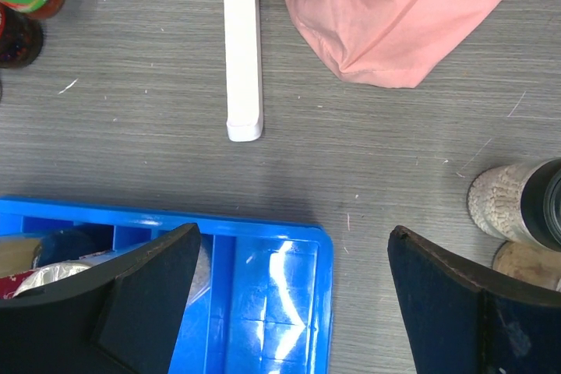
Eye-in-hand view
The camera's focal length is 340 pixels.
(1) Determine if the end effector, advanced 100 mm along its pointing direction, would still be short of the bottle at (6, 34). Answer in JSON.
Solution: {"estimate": true}
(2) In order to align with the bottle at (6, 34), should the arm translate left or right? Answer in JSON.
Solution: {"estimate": "left"}
